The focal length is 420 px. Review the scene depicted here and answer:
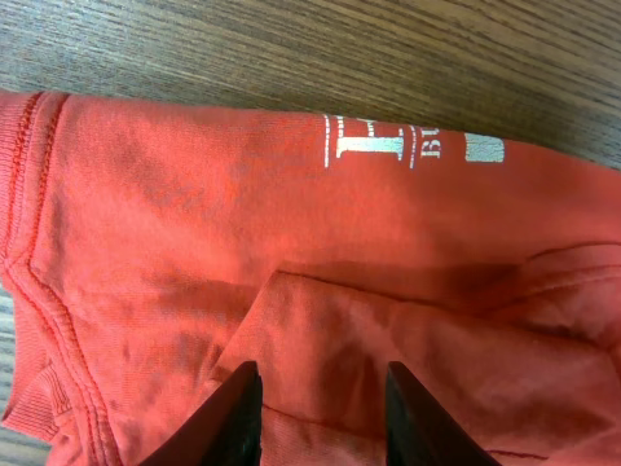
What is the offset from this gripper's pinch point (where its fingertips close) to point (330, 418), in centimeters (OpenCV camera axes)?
(0.4, 3.0, 4.9)

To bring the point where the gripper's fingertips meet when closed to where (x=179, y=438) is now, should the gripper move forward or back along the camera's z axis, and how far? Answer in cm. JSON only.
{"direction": "back", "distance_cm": 3.3}

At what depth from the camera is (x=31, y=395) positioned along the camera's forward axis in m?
0.17

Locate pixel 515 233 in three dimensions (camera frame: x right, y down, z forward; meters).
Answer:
(0.078, 0.000, 0.155)

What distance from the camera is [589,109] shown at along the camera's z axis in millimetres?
152

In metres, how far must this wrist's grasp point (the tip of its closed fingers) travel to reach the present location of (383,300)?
0.07

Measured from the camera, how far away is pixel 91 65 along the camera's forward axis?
13.8 cm

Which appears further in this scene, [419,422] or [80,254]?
[80,254]

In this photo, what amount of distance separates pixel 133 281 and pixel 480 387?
129 mm

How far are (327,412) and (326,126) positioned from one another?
9.7cm

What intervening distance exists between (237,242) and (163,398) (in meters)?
0.06

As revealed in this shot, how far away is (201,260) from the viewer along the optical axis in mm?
148

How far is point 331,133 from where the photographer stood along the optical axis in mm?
140

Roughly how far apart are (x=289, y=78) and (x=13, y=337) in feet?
0.48

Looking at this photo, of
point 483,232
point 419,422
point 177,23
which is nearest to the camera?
point 419,422

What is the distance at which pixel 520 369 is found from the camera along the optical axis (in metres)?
0.15

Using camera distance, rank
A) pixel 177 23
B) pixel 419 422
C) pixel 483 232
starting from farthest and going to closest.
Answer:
pixel 483 232 > pixel 177 23 > pixel 419 422

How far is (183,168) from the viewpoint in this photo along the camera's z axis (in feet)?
0.44

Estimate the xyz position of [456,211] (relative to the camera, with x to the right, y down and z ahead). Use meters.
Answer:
(0.054, -0.008, 0.152)

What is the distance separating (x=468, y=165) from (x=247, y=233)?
82 mm

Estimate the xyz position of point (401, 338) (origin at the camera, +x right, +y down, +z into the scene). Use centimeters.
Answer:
(3.2, 3.7, 14.8)

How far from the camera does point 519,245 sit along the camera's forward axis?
15.7 centimetres

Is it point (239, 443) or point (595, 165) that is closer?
point (239, 443)

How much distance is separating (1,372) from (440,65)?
208mm

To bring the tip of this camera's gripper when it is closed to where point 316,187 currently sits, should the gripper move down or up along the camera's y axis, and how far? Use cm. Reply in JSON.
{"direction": "up", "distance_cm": 5.0}

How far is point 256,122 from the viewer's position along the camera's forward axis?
0.446 feet

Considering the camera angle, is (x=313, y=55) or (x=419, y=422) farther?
(x=313, y=55)
